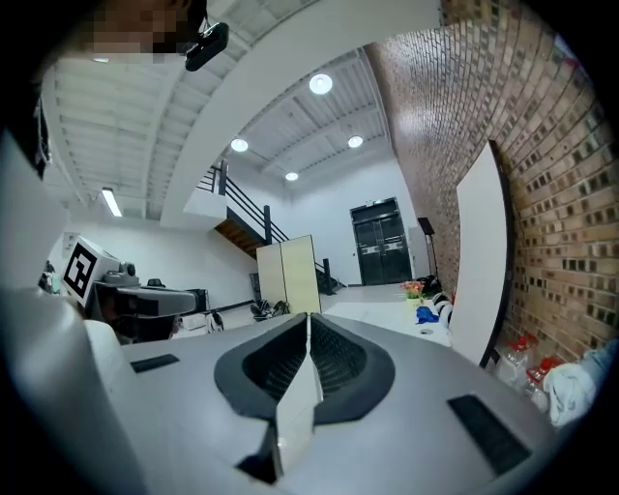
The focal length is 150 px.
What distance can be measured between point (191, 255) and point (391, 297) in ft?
18.571

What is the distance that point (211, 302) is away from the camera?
11.993 feet

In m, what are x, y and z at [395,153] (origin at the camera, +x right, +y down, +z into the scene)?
(3.457, -3.726, 4.902)

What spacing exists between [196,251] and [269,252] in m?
2.235

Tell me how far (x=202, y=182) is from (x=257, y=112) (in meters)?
3.300

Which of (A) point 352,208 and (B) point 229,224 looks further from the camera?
(A) point 352,208

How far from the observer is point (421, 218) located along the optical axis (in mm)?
2588

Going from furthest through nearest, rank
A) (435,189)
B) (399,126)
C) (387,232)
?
(387,232), (399,126), (435,189)

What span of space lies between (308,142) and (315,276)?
4942 mm

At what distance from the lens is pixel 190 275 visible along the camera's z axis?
334.0cm

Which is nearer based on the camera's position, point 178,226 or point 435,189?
point 435,189

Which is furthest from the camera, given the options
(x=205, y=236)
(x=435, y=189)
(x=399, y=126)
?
(x=205, y=236)

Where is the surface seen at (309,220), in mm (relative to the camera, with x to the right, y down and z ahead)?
(-17, -1144, 7010)

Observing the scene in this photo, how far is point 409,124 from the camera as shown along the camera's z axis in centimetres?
201.5

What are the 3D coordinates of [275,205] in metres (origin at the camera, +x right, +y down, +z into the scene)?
(-1.660, -1.845, 6.667)

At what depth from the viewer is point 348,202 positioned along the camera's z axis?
6095 mm

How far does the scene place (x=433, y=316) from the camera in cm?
59.8

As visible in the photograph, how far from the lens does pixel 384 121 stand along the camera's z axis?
3859mm

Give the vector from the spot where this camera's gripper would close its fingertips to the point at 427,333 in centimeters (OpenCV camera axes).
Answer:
(56.1, 36.5, 40.7)

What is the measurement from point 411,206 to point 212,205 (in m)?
6.397

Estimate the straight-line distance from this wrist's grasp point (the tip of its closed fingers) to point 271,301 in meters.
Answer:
3.960

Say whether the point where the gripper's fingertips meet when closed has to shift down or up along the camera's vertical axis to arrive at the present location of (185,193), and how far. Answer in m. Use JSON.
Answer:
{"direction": "up", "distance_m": 0.887}

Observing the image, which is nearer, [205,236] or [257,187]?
[205,236]

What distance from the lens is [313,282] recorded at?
10.156 feet

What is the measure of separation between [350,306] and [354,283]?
4.999 m

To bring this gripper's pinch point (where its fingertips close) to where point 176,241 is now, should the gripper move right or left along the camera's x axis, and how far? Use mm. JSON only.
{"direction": "left", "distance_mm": 3669}

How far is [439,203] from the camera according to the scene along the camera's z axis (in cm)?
203.5
